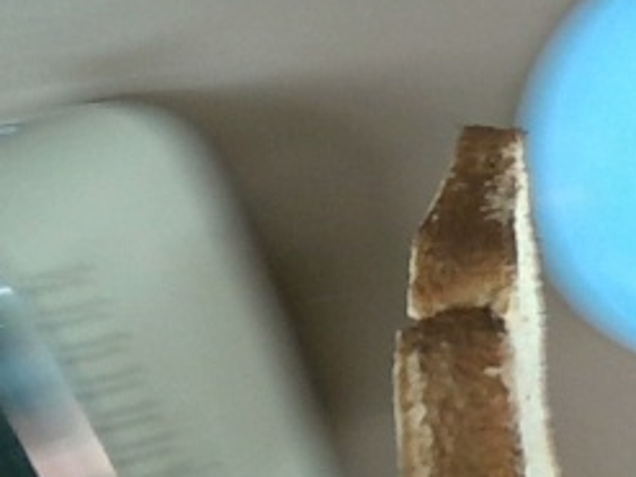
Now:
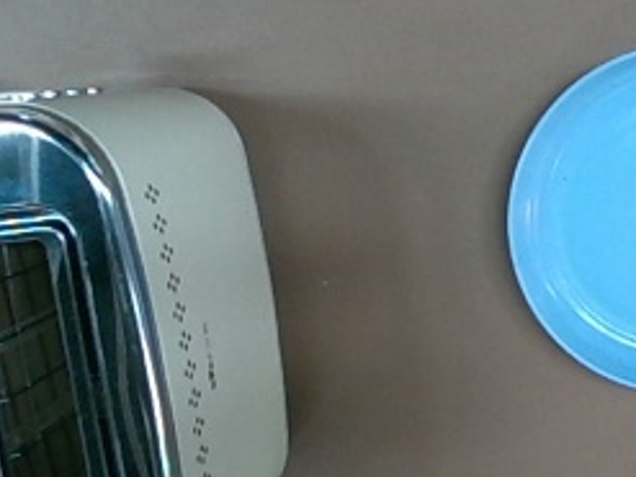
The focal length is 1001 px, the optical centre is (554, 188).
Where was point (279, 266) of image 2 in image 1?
[271, 287]
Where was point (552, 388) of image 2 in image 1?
[622, 376]
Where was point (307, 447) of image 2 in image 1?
out of view
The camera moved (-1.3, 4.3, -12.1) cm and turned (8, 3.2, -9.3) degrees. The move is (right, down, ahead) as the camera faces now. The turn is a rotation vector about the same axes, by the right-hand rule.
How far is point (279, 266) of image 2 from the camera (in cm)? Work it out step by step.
In image 1: (271, 287)
Lens distortion: small
Without the rotation = (271, 287) rotated by (-8, -3.2, 9.3) degrees = (179, 379)
Disparity in y = 379 - 266 = 113 px
Pixels from centre = 379 - 188 = 191 px
Depth = (focal length × move down - pixels from centre × move ahead) / disparity = (1001 × 4.3 - 191 × (-12.1)) / 113 = (4304.3 - (-2311.1)) / 113 = 6615.4 / 113 = 58.5 cm
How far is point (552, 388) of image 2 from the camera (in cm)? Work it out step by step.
In image 1: (622, 376)
Lens distortion: small
Without the rotation = (622, 376) rotated by (-8, -3.2, 9.3) degrees = (524, 529)
Disparity in y = 529 - 388 = 141 px
Pixels from centre = 529 - 188 = 341 px
Depth = (focal length × move down - pixels from centre × move ahead) / disparity = (1001 × 4.3 - 341 × (-12.1)) / 141 = (4304.3 - (-4126.1)) / 141 = 8430.4 / 141 = 59.8 cm
